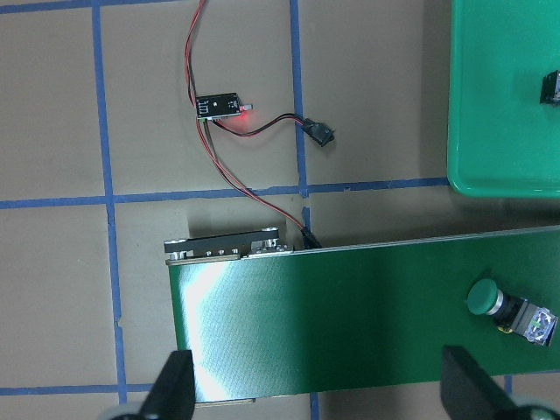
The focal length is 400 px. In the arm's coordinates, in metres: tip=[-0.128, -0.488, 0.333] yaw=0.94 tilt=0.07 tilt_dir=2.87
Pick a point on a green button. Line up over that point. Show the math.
Green button: pixel (483, 295)
Going straight down, the gripper lands at: (300, 255)
Gap right in the picture ≈ 0.187 m
Gap up in the picture ≈ -0.042 m
Picture right, in the arm's axes = (cos(yaw), sin(yaw)) = (cos(0.94), sin(0.94)) = (0.590, 0.808)
Picture up, in the arm's axes = (-sin(yaw), cos(yaw)) = (-0.808, 0.590)
Move = gap right × picture right + gap up × picture up = 0.187 × (0.590, 0.808) + (-0.042) × (-0.808, 0.590) = (0.144, 0.126) m
Goal = tip + move = (-0.128, -0.488) + (0.144, 0.126) = (0.016, -0.362) m
Length of the move = √(0.144² + 0.126²) = 0.191 m
Lined up to begin with (within 0.02 m)? 0.191 ≥ 0.02, so no
